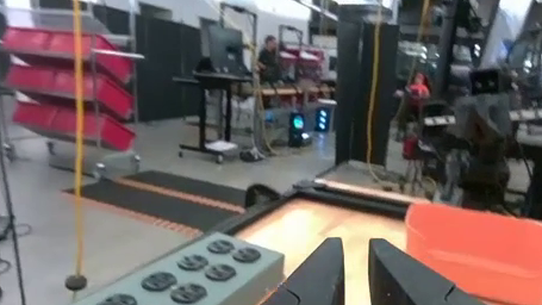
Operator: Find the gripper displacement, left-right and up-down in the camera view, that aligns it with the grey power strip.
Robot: Move 14.5 centimeters left and 17.4 centimeters down to align with the grey power strip.
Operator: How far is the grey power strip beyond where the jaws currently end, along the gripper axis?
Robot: Something like 22.8 centimeters.
